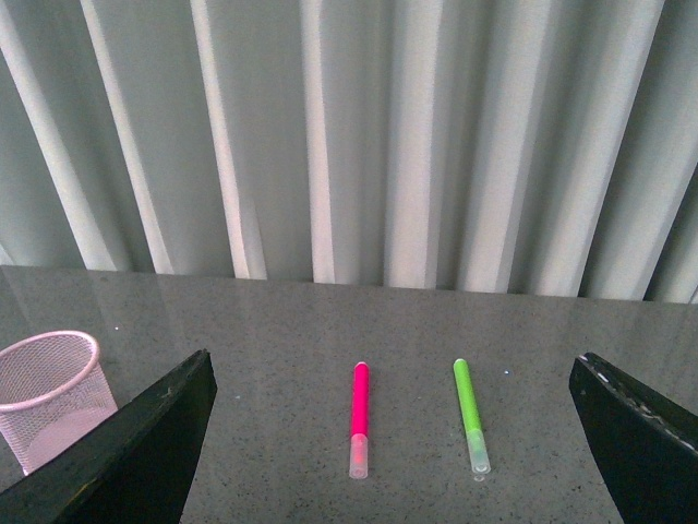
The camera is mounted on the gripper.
1. On a round trip from its current spot to the cup and back, does the gripper's return leg head left in the camera view?
no
2. Suppose someone pokes the cup so it slides right in the picture; does it go away from the centre or toward the centre of the frame?
toward the centre
